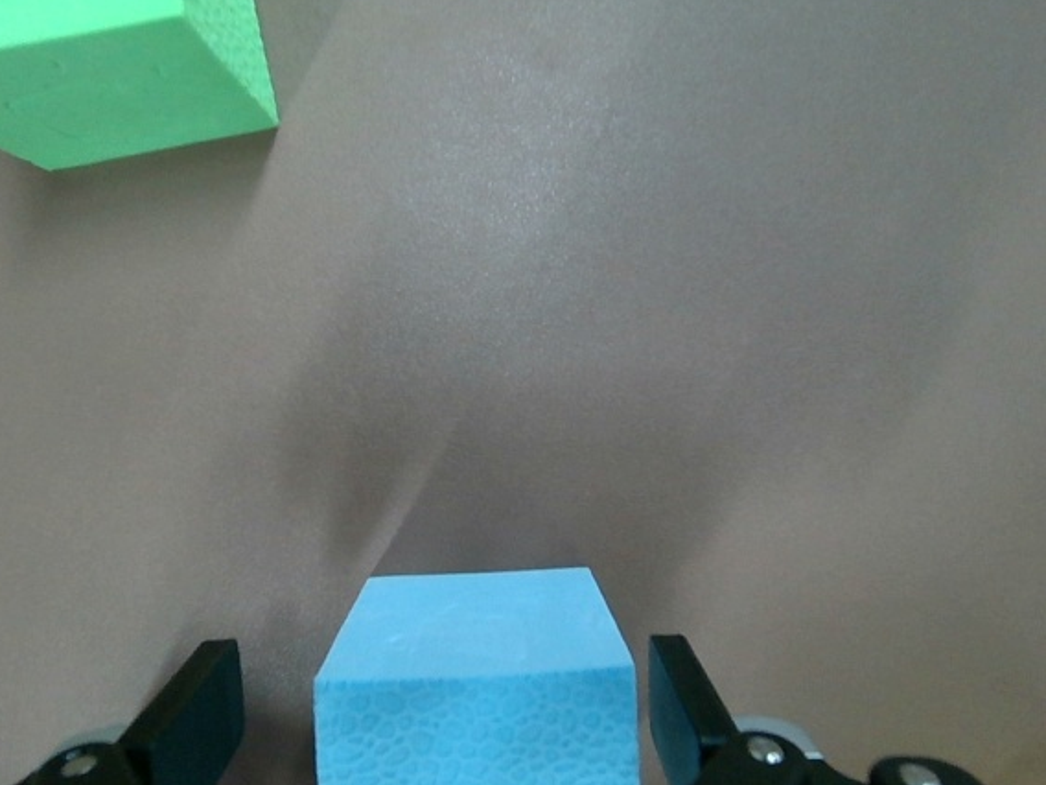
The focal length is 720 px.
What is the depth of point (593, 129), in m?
0.184
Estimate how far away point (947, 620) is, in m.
0.190
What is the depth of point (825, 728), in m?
0.191
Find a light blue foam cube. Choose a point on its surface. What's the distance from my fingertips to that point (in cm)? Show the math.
Where the fingertips would meet: at (445, 651), depth ≈ 16.4 cm
Light blue foam cube: at (477, 691), depth ≈ 13.0 cm
Forward = object depth - fingertip depth = 13.0 - 16.4 = -3.4 cm
Right of the fingertips ≈ 0.8 cm
Down from the fingertips ≈ -0.5 cm
Straight-line distance = sqrt(forward^2 + right^2 + down^2) = sqrt((-3.4)^2 + 0.8^2 + (-0.5)^2) = 3.5 cm
